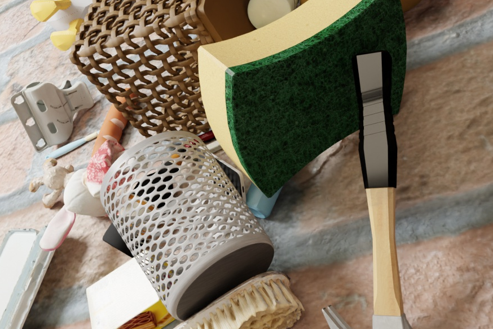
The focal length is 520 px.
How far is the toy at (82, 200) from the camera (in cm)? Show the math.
Endpoints: (115, 138), (43, 249)
Real size ≈ 20.1 cm
Size in the image = √((115 - 43)² + (249 - 138)²) = 132 px
Depth = focal length · real size / size in the image = 520 · 20.1 / 132 = 79.2 cm
